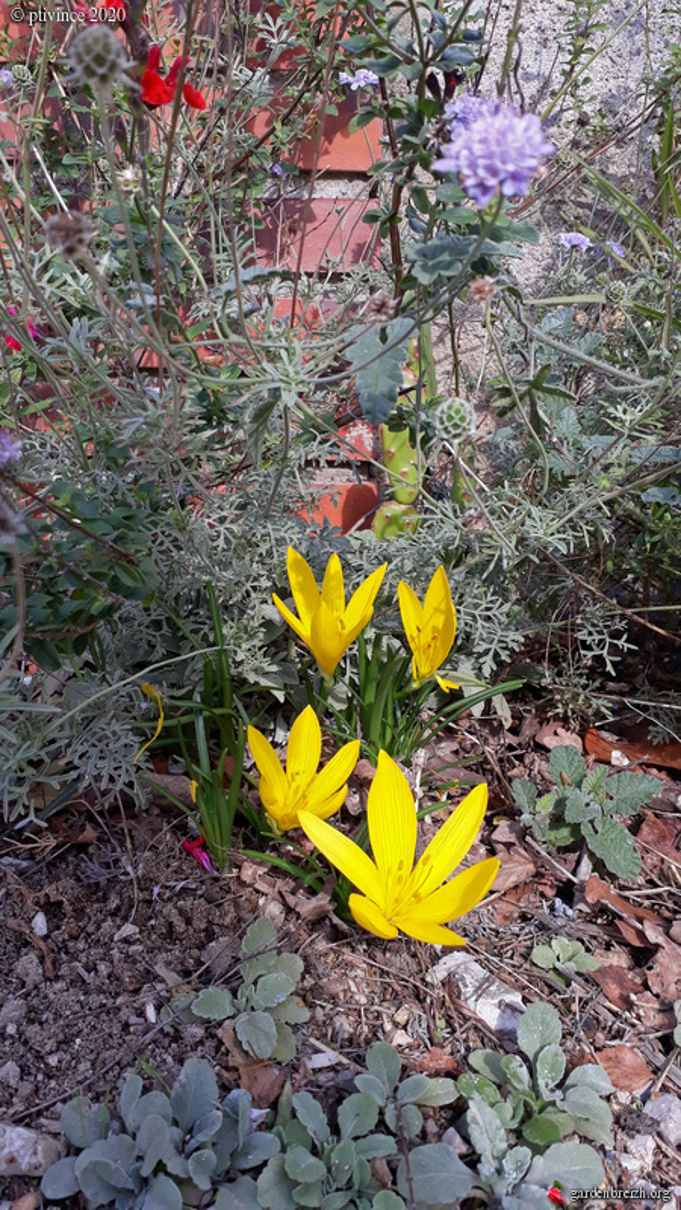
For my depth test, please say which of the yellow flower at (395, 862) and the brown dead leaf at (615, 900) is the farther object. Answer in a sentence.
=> Between the yellow flower at (395, 862) and the brown dead leaf at (615, 900), the greater distance from the camera belongs to the brown dead leaf.
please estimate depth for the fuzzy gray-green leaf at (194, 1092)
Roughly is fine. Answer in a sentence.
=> By my estimate, the fuzzy gray-green leaf at (194, 1092) is 15 in from the camera.
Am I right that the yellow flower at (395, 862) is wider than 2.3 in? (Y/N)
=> Y.
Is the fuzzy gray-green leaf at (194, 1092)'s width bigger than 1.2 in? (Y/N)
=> N.
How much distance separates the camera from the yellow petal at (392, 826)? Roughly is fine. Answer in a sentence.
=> The depth at the yellow petal at (392, 826) is 15 in.
